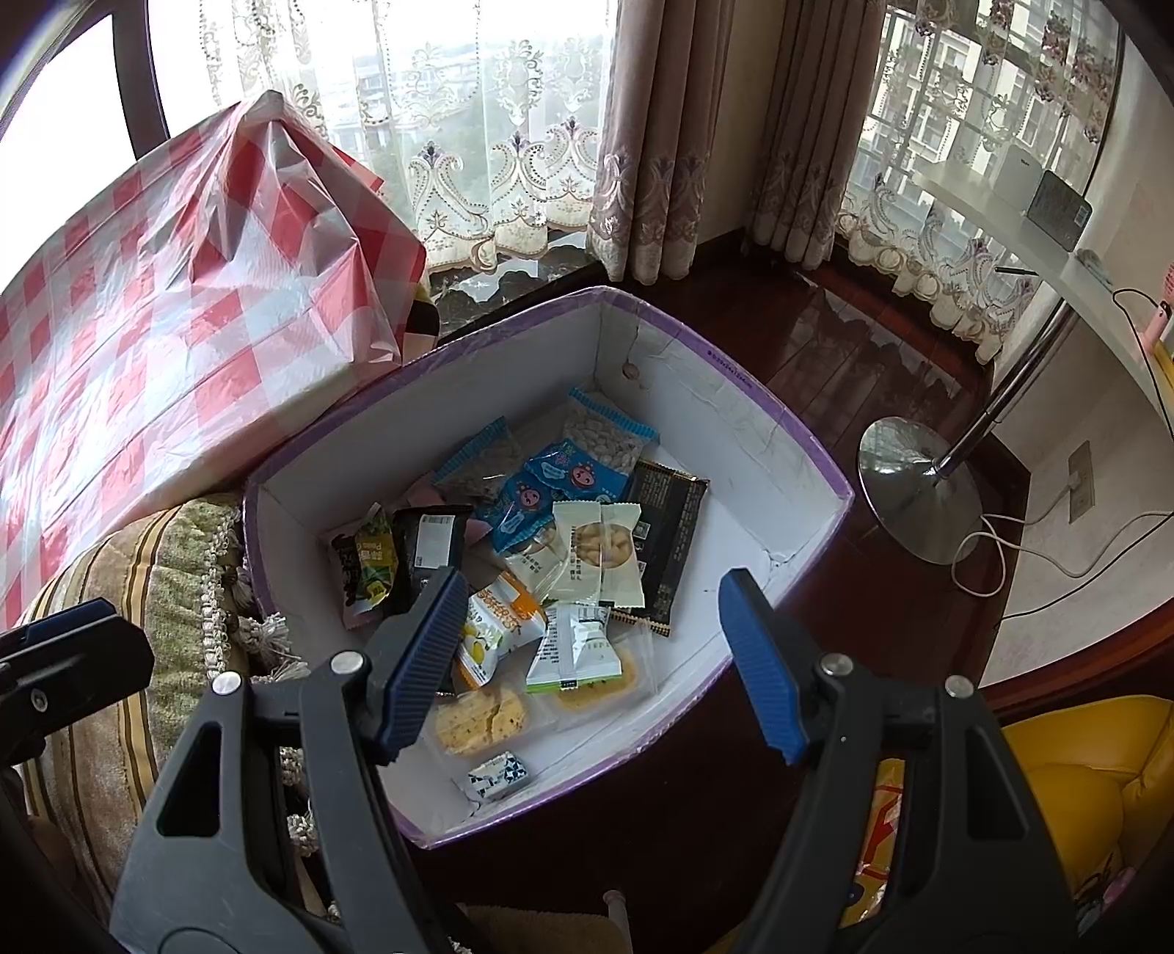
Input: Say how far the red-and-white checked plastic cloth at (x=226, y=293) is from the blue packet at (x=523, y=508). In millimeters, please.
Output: 340
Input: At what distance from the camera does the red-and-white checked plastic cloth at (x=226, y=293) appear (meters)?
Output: 0.289
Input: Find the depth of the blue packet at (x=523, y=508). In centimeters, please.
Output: 31.8
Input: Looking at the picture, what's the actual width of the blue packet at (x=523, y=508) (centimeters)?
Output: 5.2
